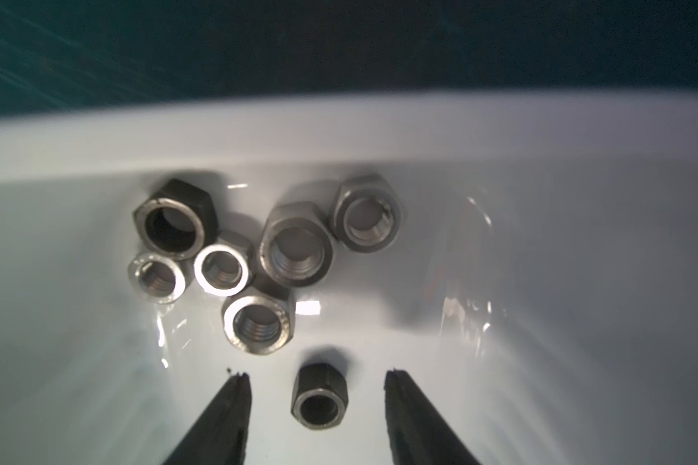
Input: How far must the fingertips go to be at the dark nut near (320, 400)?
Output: Around 0.016 metres
